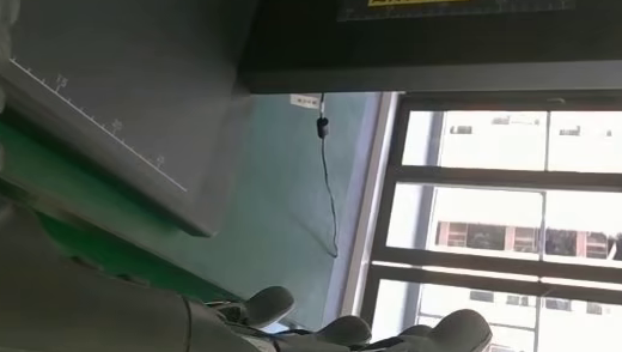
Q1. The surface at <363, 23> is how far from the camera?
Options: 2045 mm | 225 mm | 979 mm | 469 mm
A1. 469 mm

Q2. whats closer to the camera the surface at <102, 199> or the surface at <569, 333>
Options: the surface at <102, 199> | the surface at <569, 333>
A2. the surface at <102, 199>

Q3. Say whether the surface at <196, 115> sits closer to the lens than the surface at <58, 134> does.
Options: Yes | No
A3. No

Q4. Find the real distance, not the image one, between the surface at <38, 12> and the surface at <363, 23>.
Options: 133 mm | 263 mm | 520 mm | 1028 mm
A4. 263 mm

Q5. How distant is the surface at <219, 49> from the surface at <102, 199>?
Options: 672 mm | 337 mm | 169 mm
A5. 169 mm

